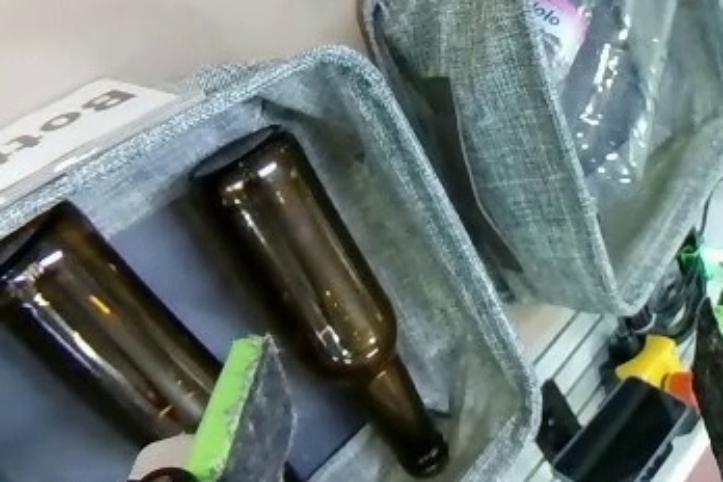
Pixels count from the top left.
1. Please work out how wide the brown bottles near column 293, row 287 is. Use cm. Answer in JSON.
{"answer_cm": 4.7}
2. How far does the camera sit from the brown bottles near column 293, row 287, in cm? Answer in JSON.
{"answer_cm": 33.3}
